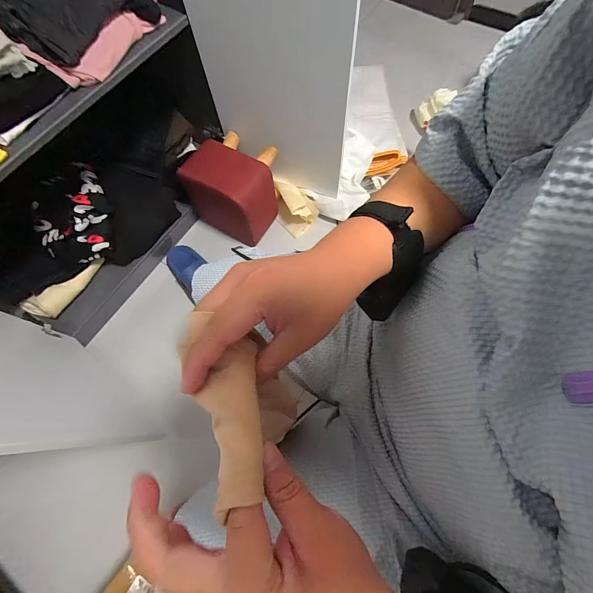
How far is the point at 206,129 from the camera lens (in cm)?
111.9

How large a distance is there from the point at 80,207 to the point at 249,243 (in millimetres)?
517

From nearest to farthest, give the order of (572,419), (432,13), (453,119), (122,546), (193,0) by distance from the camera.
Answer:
(572,419)
(453,119)
(193,0)
(122,546)
(432,13)

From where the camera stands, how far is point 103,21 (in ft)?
2.32

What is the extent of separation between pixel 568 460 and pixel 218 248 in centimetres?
110.9

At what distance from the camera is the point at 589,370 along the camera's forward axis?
16.4 cm

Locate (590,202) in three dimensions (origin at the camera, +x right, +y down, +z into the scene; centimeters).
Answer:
(13.8, -4.4, 15.0)

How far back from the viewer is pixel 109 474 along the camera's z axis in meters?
1.07

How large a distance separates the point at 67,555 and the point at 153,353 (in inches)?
22.73

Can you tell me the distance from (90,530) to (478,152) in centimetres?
129.8

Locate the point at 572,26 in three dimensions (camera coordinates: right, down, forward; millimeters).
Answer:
(135, -133, 157)

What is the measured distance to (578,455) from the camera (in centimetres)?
16.2

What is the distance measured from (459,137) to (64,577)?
1.28m

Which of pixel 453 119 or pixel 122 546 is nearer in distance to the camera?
pixel 453 119

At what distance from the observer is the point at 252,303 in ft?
0.63

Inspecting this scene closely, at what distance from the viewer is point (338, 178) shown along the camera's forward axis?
1149 millimetres

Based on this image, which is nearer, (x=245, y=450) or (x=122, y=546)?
(x=245, y=450)

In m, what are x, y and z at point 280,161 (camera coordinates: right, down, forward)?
(-0.054, -0.463, 1.101)

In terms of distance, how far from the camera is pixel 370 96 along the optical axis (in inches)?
56.22

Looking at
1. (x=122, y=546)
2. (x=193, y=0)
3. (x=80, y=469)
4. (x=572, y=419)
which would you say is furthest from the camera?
(x=80, y=469)

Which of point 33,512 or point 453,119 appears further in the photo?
point 33,512

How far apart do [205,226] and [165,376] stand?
546 millimetres

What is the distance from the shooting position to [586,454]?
0.16 meters
